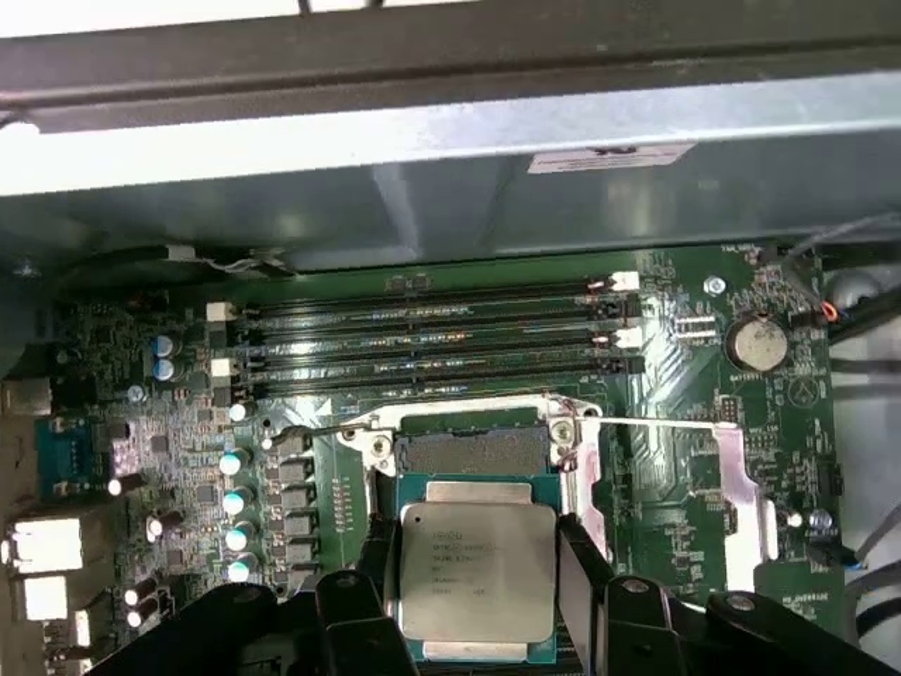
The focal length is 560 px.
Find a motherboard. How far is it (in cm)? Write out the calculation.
Pixel: (245, 416)
Endpoints: (40, 453), (832, 436)
Size in pixels = √((832 - 40)² + (453 - 436)²) = 792 px
Real size ≈ 30.7 cm
Distance from the camera = focal length × real size / size in pixels = 560 × 30.7 / 792 = 21.7 cm
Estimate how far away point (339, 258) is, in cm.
21.1
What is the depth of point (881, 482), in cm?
23.2
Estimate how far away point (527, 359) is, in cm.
21.7
